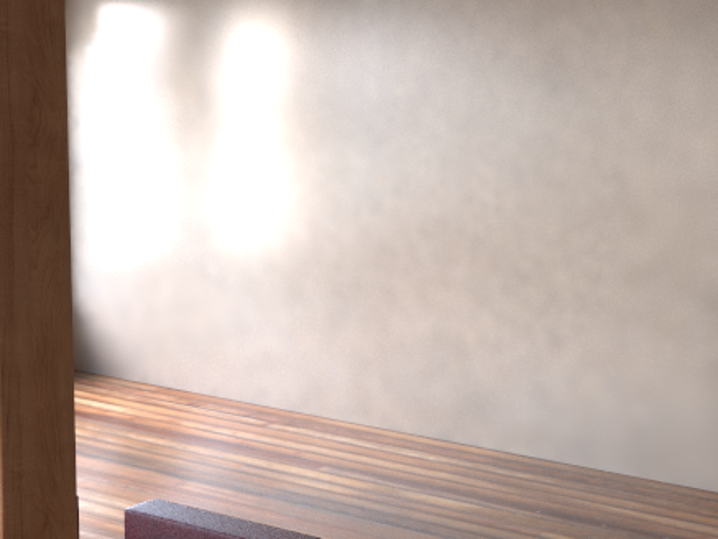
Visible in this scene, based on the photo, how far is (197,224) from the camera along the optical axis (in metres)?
10.2

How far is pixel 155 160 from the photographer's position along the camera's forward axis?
407 inches

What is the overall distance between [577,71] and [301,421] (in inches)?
117

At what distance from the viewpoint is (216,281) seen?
1015 cm

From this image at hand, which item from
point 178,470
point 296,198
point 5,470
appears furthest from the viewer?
point 296,198

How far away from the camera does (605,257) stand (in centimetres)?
836

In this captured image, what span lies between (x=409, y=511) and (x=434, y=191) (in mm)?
2179

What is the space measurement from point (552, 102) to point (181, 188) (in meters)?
2.97

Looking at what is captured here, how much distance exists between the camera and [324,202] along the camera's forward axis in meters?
9.52

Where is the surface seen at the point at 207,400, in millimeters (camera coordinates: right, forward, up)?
(-1029, 10174, -903)

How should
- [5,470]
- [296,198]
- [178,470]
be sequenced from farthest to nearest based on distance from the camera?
1. [296,198]
2. [178,470]
3. [5,470]

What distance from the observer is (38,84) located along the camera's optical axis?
4399mm

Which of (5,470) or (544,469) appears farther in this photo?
(544,469)

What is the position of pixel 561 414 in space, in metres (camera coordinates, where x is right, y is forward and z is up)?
(1.21, 8.65, -0.87)

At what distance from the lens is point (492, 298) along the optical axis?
29.0 feet

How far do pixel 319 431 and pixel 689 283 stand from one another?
2.66 metres

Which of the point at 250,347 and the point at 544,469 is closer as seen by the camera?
the point at 544,469

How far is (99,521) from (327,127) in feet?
10.1

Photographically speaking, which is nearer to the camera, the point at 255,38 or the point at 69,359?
the point at 69,359

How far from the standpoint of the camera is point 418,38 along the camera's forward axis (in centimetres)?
895

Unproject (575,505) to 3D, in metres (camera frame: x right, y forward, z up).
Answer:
(1.19, 7.87, -1.29)

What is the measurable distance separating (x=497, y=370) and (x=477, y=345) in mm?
200

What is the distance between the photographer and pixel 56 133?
4.47m
